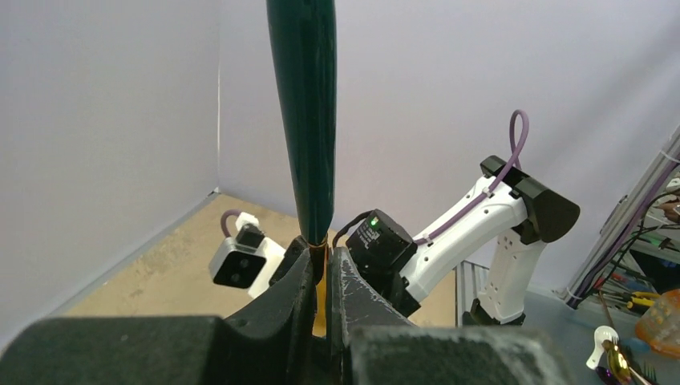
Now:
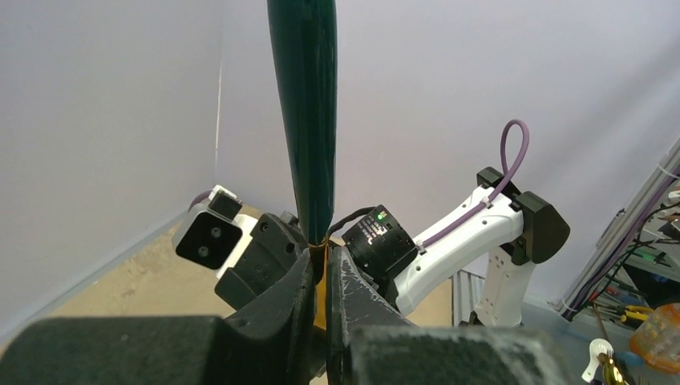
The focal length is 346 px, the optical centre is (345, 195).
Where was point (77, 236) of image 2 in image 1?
[85, 239]
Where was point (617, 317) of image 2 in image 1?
[622, 303]
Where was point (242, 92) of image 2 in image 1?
[241, 91]
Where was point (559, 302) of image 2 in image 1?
[563, 290]
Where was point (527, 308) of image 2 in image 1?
[530, 297]
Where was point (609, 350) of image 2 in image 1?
[614, 336]
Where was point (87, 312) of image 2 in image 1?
[97, 312]
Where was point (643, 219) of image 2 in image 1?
[646, 205]
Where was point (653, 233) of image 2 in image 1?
[657, 219]
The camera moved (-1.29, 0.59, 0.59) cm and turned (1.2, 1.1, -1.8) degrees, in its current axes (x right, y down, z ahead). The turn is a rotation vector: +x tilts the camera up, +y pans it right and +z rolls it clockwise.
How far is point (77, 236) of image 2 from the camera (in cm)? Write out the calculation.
In image 1: (85, 239)
Lens distortion: small
Corrected for the turn = (85, 239) rotated by (-1.2, -1.1, 1.8) degrees = (72, 239)
Parallax in x = 72 - 77 = -5 px, too small to triangulate
Estimated depth ≈ 62.4 cm
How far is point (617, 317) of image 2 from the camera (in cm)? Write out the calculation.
In image 1: (622, 303)
Lens distortion: small
Corrected for the turn = (622, 303) rotated by (-1.2, -1.1, 1.8) degrees = (610, 318)
Parallax in x = 610 - 617 = -7 px, too small to triangulate
Estimated depth ≈ 95.5 cm
